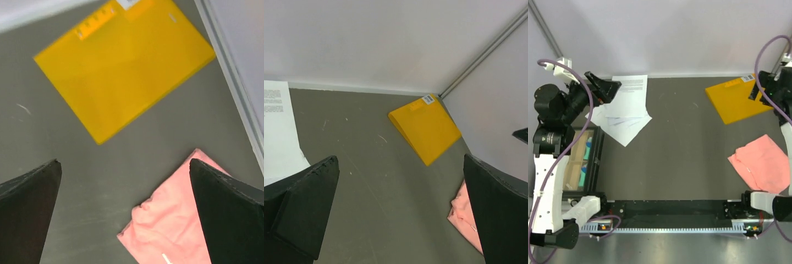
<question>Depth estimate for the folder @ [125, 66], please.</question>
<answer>476 millimetres</answer>
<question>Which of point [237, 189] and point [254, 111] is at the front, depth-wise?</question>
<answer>Point [237, 189]</answer>
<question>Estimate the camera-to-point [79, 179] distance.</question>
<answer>448 millimetres</answer>
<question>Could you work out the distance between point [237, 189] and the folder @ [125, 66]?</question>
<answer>424 millimetres</answer>
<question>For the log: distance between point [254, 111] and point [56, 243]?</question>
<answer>487 millimetres</answer>
